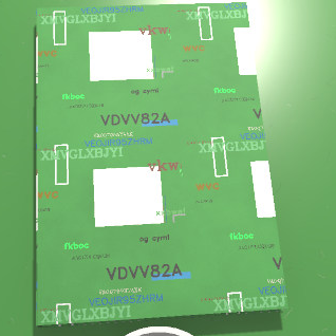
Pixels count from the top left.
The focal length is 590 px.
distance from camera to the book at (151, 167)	42cm
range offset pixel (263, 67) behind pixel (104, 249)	7cm
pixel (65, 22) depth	46cm
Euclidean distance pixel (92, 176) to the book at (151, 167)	4cm
